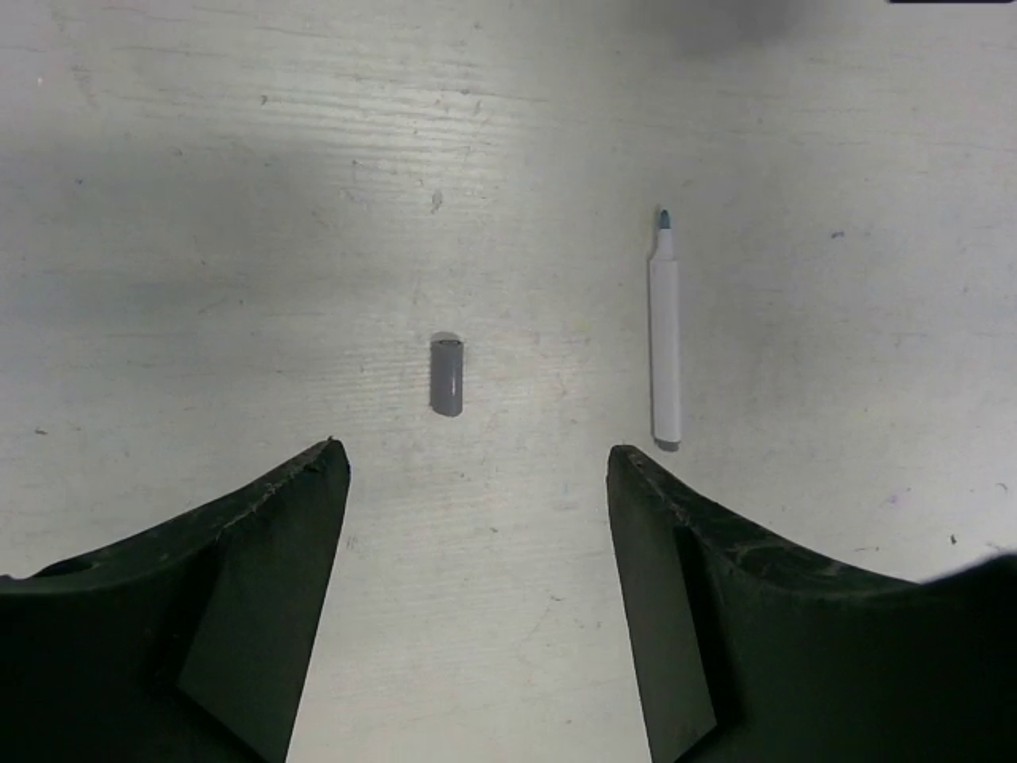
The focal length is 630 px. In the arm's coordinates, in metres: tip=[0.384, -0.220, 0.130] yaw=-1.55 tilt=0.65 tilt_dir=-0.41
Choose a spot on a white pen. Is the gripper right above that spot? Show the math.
White pen: pixel (665, 364)
Where the gripper would land: (399, 347)
Gap right in the image: about 0.119 m
Gap up in the image: about -0.013 m
Image right, in the arm's axes = (cos(yaw), sin(yaw)) = (cos(-1.55), sin(-1.55)) = (0.021, -1.000)
Image up, in the arm's axes = (-sin(yaw), cos(yaw)) = (1.000, 0.021)
Move = gap right * image right + gap up * image up = 0.119 * (0.021, -1.000) + (-0.013) * (1.000, 0.021) = (-0.011, -0.119) m
New position = tip + move = (0.384, -0.220) + (-0.011, -0.119) = (0.373, -0.339) m
Length of the move = sqrt((-0.011)^2 + (-0.119)^2) = 0.120 m
Lined up (within 0.02 m)? 0.120 >= 0.02, so no
